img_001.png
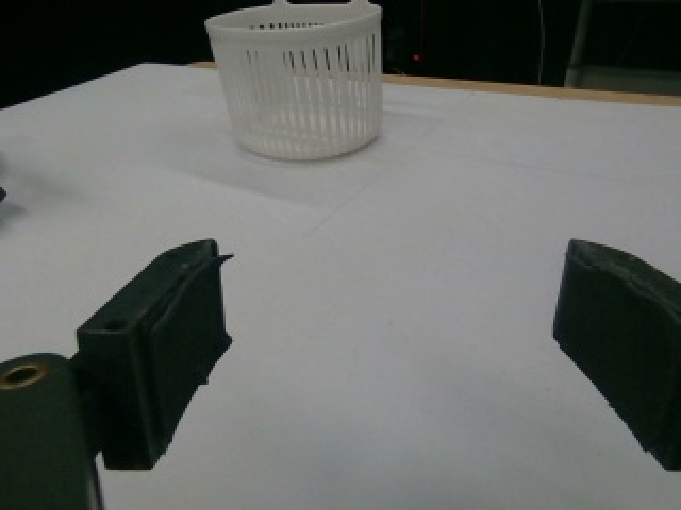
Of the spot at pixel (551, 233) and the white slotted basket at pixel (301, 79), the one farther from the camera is the white slotted basket at pixel (301, 79).
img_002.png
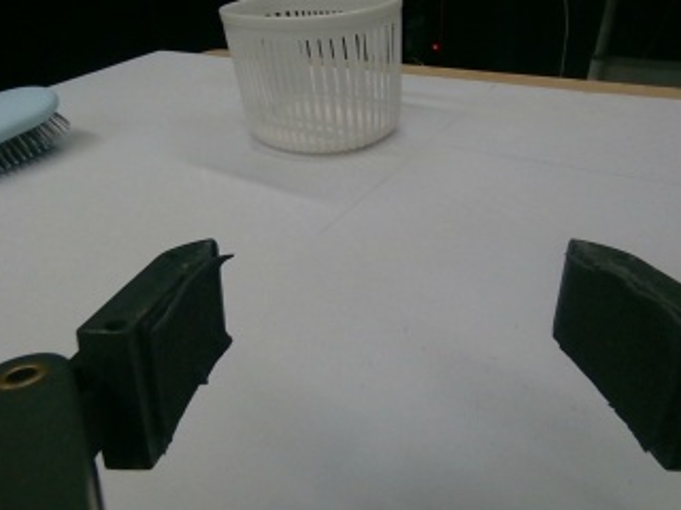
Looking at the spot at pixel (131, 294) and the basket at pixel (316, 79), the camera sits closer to the spot at pixel (131, 294).
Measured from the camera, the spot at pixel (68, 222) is 296 mm away.
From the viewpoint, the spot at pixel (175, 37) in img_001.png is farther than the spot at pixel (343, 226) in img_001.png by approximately 1103 mm.
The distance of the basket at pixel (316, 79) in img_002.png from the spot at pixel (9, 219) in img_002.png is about 220 mm.
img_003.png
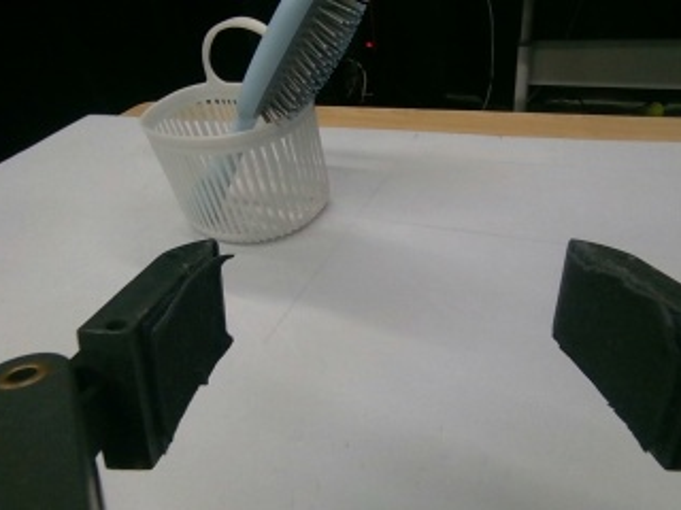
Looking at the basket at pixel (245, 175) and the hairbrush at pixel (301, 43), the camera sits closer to the hairbrush.
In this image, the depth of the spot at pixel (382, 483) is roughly 201 mm.
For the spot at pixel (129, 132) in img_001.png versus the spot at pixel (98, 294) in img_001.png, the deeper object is the spot at pixel (129, 132) in img_001.png.
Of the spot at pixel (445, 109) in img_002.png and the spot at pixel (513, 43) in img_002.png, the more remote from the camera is the spot at pixel (513, 43) in img_002.png.
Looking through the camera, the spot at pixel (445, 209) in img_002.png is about 265 mm away.
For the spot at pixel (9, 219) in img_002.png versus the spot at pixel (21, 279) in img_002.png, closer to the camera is the spot at pixel (21, 279) in img_002.png.
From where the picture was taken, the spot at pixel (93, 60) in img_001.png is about 1161 mm away.
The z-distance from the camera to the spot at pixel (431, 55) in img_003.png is 1626 mm.
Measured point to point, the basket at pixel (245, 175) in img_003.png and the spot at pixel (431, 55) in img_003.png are 1515 mm apart.
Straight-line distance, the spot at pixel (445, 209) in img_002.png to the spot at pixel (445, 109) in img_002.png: 161 mm.
